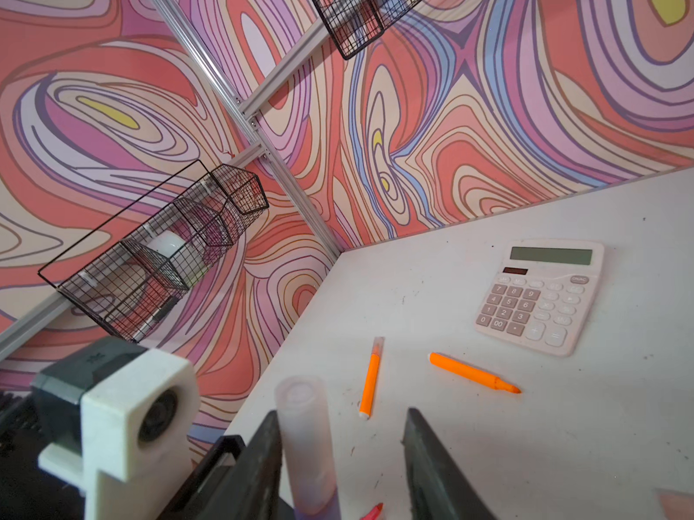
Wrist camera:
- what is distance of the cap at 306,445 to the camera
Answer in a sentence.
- The z-distance from the camera to the cap at 306,445 is 3.5 in.
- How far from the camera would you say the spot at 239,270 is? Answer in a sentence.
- The depth of the spot at 239,270 is 28.6 in.
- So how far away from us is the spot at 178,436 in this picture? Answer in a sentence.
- The distance between the lens and the spot at 178,436 is 4.6 in.
